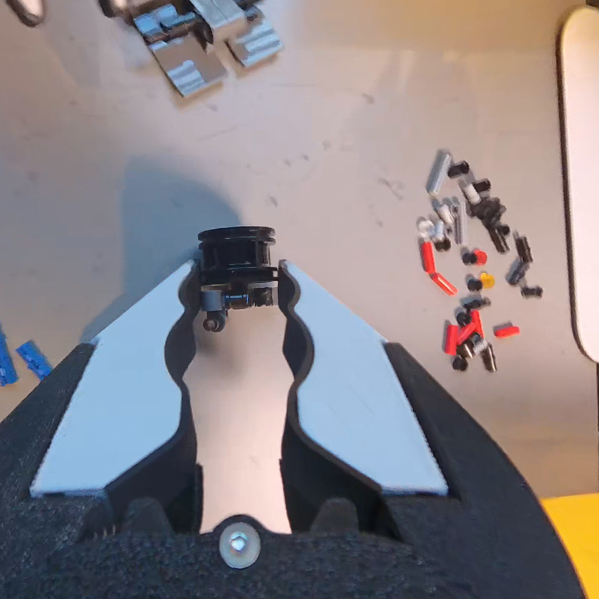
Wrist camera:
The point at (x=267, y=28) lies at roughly 164 mm from the camera.
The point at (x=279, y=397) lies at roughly 173 mm from the camera.
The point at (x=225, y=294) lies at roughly 134 mm from the camera.
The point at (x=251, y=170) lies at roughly 166 mm from the camera.
